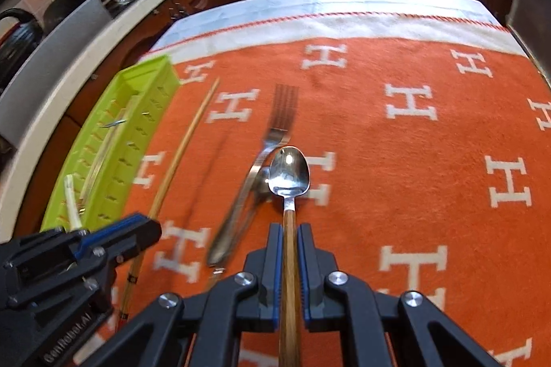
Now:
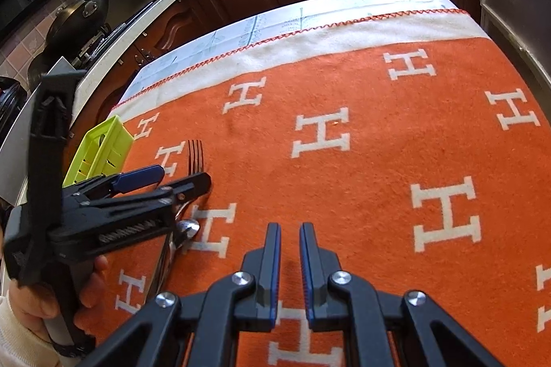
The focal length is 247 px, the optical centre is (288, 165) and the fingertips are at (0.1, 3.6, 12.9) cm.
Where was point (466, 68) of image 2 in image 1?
[513, 77]
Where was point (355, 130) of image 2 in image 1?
[439, 106]
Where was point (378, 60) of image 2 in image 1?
[446, 53]
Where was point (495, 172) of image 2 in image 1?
[537, 158]
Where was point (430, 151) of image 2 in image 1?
[495, 134]
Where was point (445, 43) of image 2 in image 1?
[496, 53]
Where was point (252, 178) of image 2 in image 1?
[349, 130]
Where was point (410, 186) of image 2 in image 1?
[484, 157]
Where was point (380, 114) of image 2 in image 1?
[456, 97]
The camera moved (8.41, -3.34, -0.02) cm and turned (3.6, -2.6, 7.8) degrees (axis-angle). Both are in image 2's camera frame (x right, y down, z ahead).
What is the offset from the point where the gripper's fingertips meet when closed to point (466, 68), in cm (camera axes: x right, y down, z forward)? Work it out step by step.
Same point in image 1: (513, 77)
Lens distortion: too large to triangulate
Depth ≈ 17.7 cm
Right of the camera ≈ 17.0 cm
Down from the camera ≈ -9.3 cm
From the fingertips = (right, down, depth) - fingertips = (17.0, -9.3, 17.7) - (0.1, 3.6, 12.9) = (16.9, -12.9, 4.8) cm
Would closing now pinch that exact spot? no
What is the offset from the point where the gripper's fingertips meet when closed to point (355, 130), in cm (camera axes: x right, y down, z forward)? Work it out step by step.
Same point in image 1: (439, 106)
Lens distortion: too large to triangulate
Depth ≈ 18.6 cm
Right of the camera ≈ 5.2 cm
Down from the camera ≈ -2.8 cm
From the fingertips = (right, down, depth) - fingertips = (5.2, -2.8, 18.6) - (0.1, 3.6, 12.9) = (5.1, -6.4, 5.7) cm
Would closing now pinch that exact spot? no
